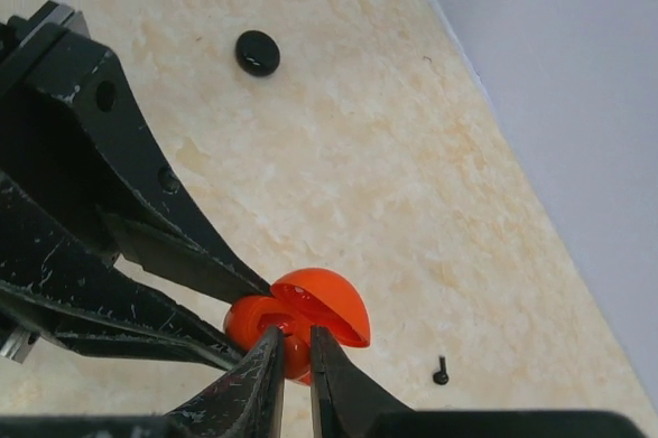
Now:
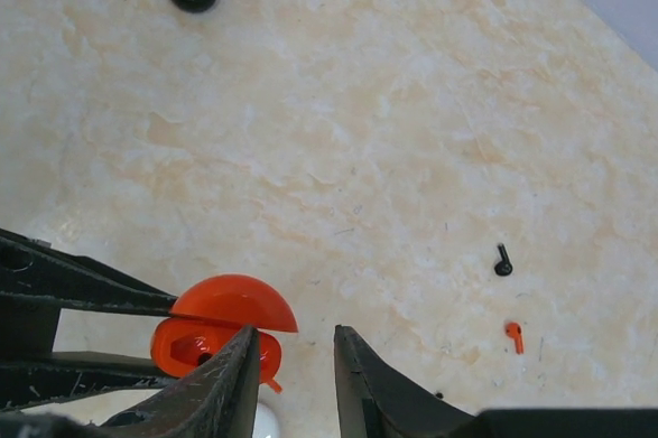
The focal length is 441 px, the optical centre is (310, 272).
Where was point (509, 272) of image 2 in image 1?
[444, 383]
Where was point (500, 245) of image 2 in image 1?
[441, 357]
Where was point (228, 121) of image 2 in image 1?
[250, 171]
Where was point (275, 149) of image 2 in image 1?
[282, 209]
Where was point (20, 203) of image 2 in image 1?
hidden
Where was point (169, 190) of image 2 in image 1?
hidden
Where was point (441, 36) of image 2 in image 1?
[433, 173]
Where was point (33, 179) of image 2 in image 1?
hidden
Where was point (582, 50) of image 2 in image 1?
[527, 225]
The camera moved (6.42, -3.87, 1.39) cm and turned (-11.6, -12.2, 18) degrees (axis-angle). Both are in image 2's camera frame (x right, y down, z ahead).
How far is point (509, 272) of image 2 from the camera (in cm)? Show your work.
Same point in image 1: (444, 383)
Lens distortion: small
Corrected for the turn = (444, 383) rotated by (11.6, 12.2, -18) degrees = (567, 233)
Disparity in x = 567 - 509 = 58 px
Pixels from centre = 567 - 310 = 257 px
Depth = (focal length * move right - pixels from centre * move ahead) / disparity = (441 * 6.42 - 257 * 1.39) / 58 = (2831.22 - 357.23) / 58 = 2473.99 / 58 = 42.7 cm
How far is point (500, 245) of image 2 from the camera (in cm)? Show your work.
Same point in image 1: (441, 357)
Lens distortion: small
Corrected for the turn = (441, 357) rotated by (11.6, 12.2, -18) degrees = (557, 208)
Disparity in x = 557 - 500 = 57 px
Pixels from centre = 557 - 310 = 247 px
Depth = (focal length * move right - pixels from centre * move ahead) / disparity = (441 * 6.42 - 247 * 1.39) / 57 = (2831.22 - 343.33) / 57 = 2487.89 / 57 = 43.6 cm
